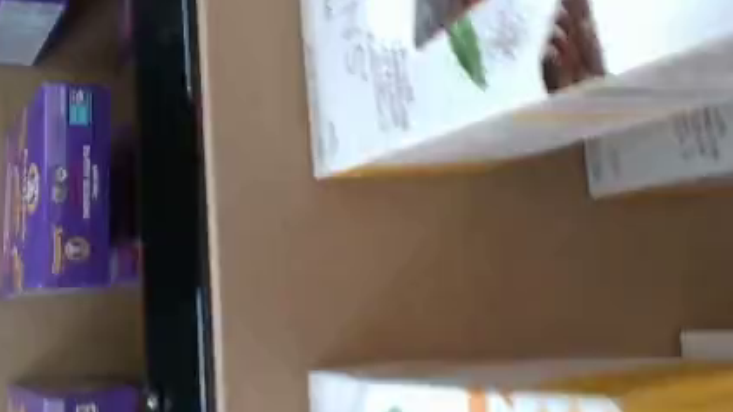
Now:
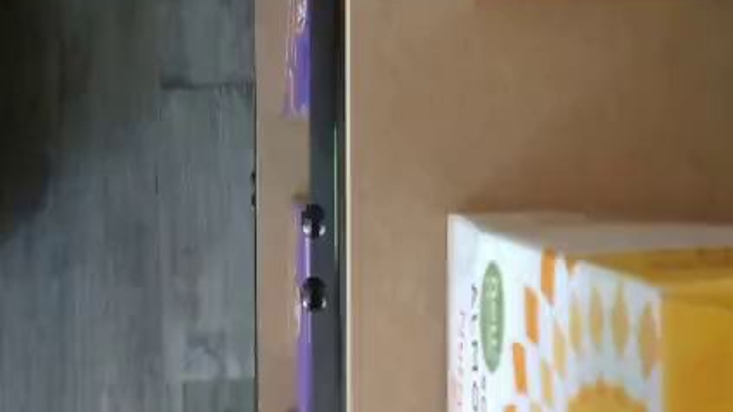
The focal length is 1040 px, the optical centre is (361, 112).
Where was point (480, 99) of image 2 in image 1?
[329, 269]
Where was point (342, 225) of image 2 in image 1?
[215, 393]
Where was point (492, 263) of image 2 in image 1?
[394, 408]
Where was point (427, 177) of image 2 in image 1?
[290, 341]
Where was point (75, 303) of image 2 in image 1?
out of view
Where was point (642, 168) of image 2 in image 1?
[457, 318]
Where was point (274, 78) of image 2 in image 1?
out of view
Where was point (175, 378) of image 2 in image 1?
out of view
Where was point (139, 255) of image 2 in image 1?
out of view
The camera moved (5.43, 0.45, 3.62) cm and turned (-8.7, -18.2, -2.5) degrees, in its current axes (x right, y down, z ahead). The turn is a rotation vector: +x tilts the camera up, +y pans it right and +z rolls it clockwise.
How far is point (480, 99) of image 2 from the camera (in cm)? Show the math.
In image 1: (329, 269)
Lens distortion: small
Without the rotation = (329, 269) rotated by (8.7, 18.2, 2.5) degrees = (663, 118)
Shift in x = 663 - 480 = 183 px
Pixels from centre = 663 - 361 = 302 px
Depth = (focal length · move right - pixels from centre · move ahead) / shift = (1040 · 5.43 - 302 · 3.62) / 183 = (5647.2 - 1093.24) / 183 = 4553.96 / 183 = 24.9 cm
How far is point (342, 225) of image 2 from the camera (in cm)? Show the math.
In image 1: (215, 393)
Lens distortion: small
Without the rotation = (215, 393) rotated by (8.7, 18.2, 2.5) degrees = (540, 230)
Shift in x = 540 - 342 = 198 px
Pixels from centre = 540 - 361 = 179 px
Depth = (focal length · move right - pixels from centre · move ahead) / shift = (1040 · 5.43 - 179 · 3.62) / 198 = (5647.2 - 647.98) / 198 = 4999.22 / 198 = 25.2 cm
